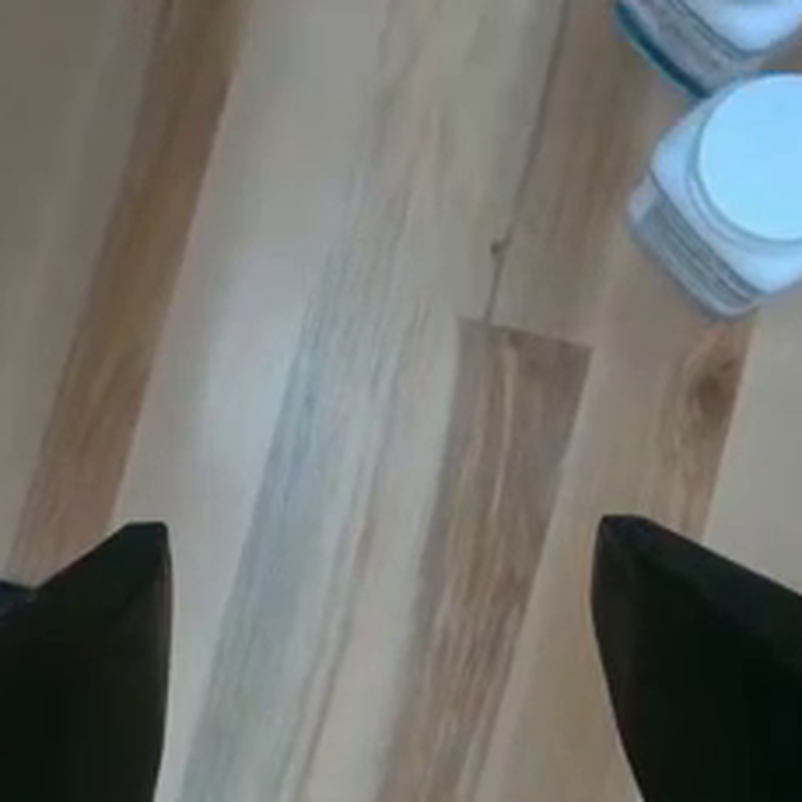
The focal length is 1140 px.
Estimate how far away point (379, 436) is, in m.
0.354
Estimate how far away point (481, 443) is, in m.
0.349
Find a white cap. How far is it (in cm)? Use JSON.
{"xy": [793, 159], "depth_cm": 26.1}
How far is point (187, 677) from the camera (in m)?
0.358
